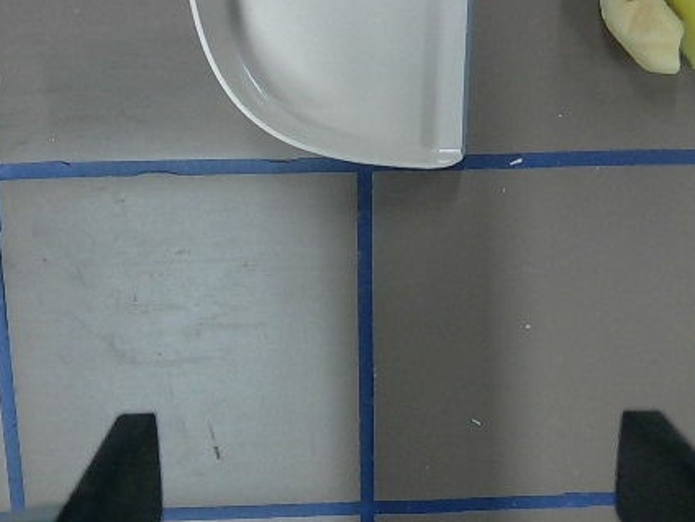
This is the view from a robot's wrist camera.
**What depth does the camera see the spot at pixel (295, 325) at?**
~0.506 m.

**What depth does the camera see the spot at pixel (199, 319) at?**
~0.502 m.

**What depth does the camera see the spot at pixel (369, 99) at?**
~0.475 m.

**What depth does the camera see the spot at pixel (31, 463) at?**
~0.516 m.

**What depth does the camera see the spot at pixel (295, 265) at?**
~0.498 m.

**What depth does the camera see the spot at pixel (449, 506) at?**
~0.540 m.

